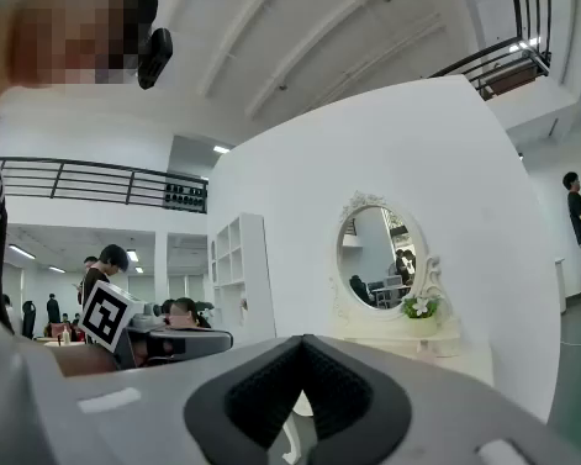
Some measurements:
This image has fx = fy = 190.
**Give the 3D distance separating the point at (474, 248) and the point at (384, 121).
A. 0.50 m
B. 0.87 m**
B. 0.87 m

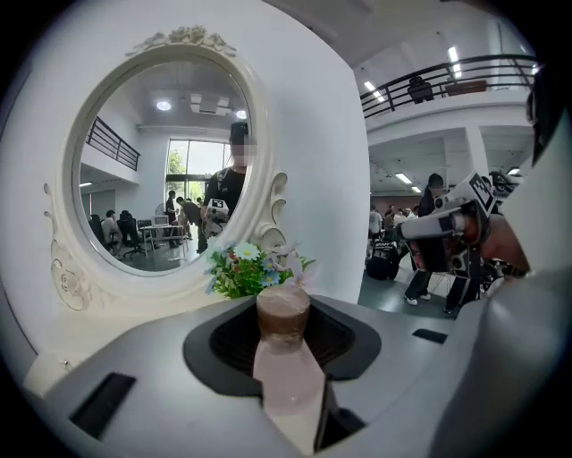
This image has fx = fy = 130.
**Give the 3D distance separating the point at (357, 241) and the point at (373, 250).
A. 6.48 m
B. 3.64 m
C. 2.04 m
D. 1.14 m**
C. 2.04 m

